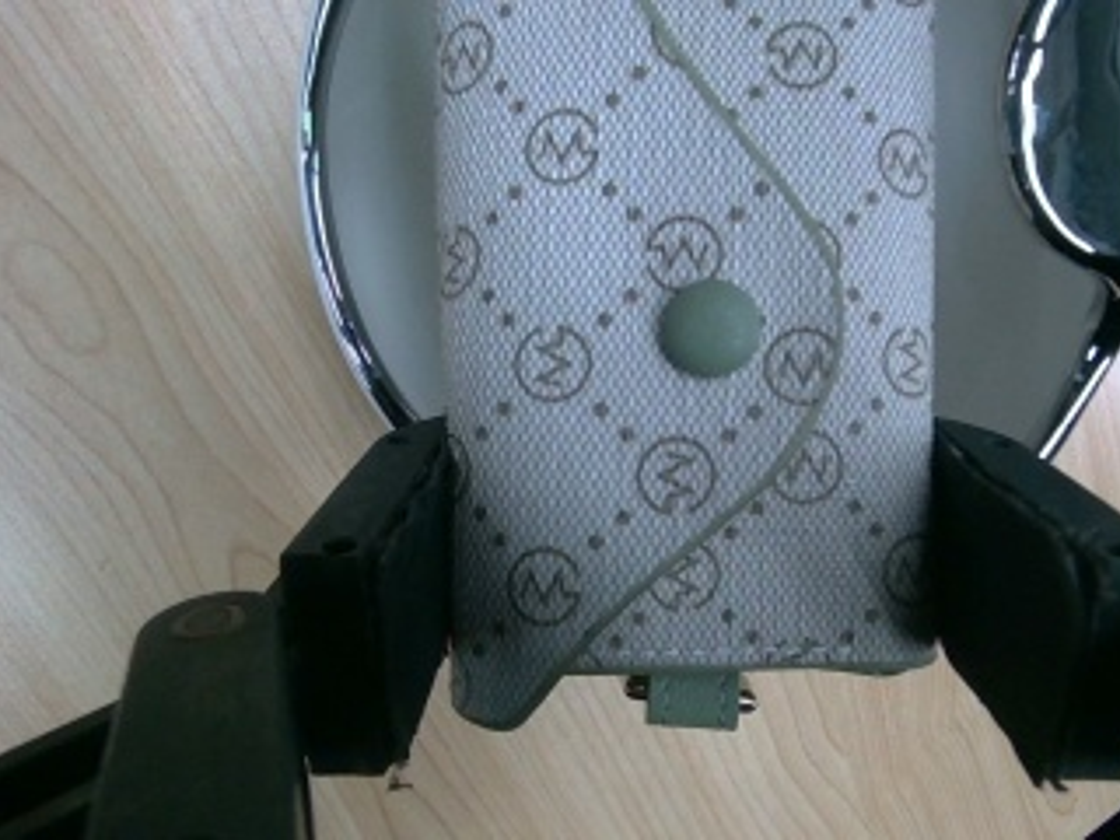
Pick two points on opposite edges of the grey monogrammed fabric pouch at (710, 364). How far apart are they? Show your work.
True size ≈ 5.1 cm
Edges: (446, 364), (929, 364)
Size in pixels = 929 - 446 = 483 px
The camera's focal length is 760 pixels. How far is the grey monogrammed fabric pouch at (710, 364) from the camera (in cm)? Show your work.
Depth = focal length × true size / size in pixels = 760 × 5.1 / 483 = 8.0 cm
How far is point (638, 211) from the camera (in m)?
0.08
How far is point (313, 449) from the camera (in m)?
0.18
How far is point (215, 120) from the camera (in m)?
0.16
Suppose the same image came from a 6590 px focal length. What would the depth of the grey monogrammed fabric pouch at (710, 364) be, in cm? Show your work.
Depth = focal length × true size / size in pixels = 6590 × 5.1 / 483 = 69.6 cm
